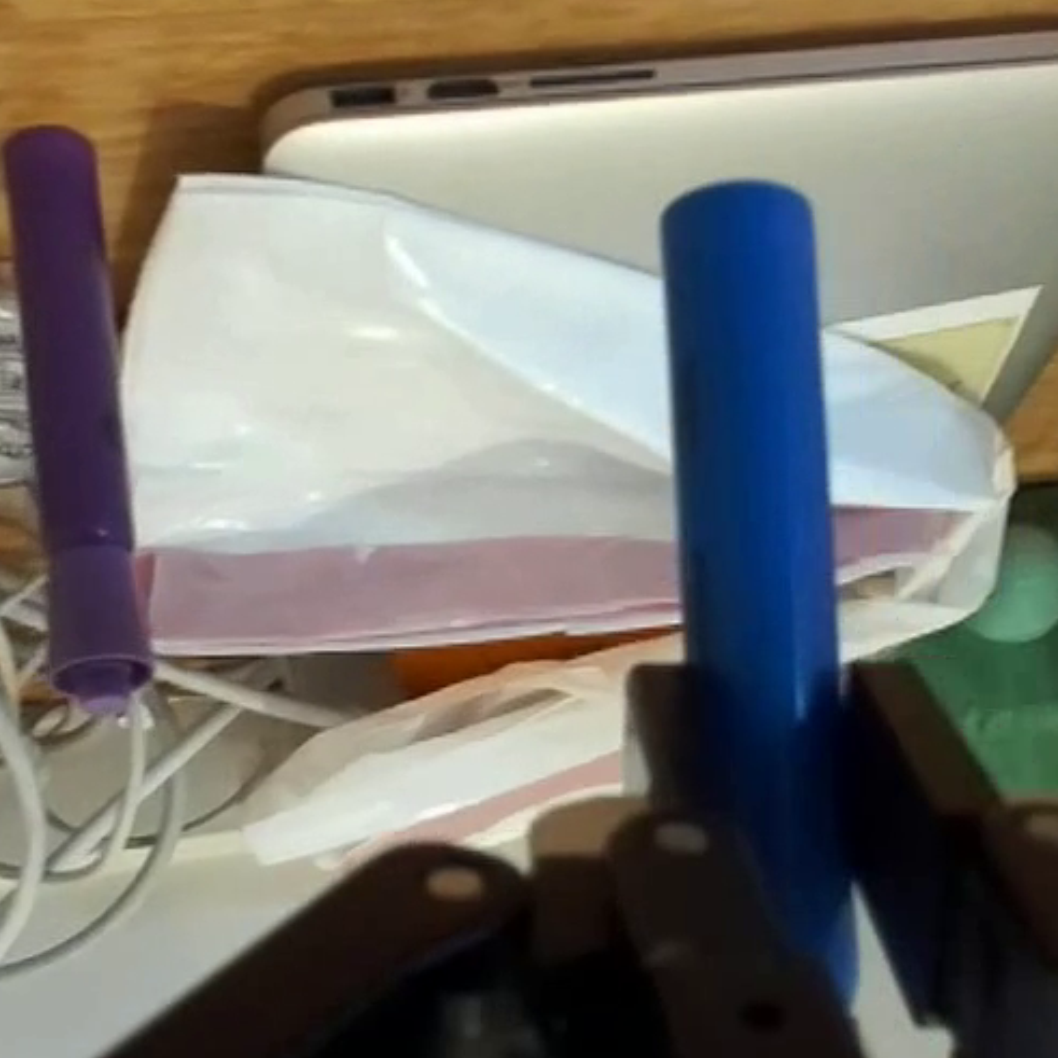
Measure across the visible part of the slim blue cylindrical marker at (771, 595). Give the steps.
Physical span ≈ 1.6 cm
Edges: (683, 601), (836, 592)
Apparent span = √((836 - 683)² + (601 - 592)²) = 153 px
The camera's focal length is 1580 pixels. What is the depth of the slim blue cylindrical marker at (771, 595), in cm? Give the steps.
Depth = focal length × physical span / apparent span = 1580 × 1.6 / 153 = 16.5 cm
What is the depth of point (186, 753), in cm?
46.4
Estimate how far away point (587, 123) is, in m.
0.313
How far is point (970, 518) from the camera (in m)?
0.412
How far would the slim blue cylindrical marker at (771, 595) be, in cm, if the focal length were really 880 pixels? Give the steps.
Depth = focal length × physical span / apparent span = 880 × 1.6 / 153 = 9.2 cm
